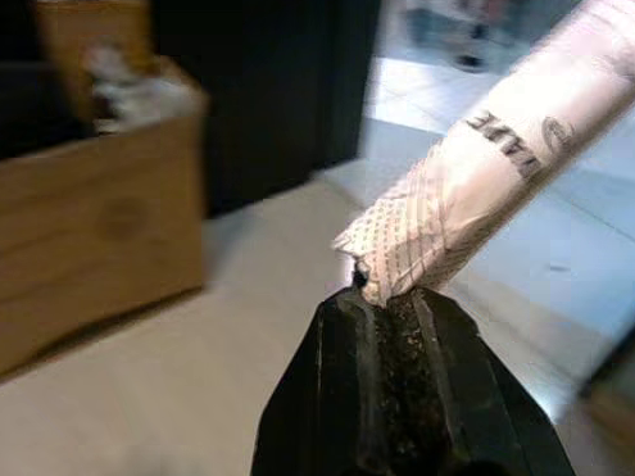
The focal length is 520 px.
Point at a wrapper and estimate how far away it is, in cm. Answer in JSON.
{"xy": [541, 119], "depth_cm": 9.3}
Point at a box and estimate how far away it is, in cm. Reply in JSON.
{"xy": [55, 235], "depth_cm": 74.6}
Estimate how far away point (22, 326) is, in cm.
79.2
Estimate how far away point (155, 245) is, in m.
0.84
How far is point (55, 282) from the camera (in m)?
0.78
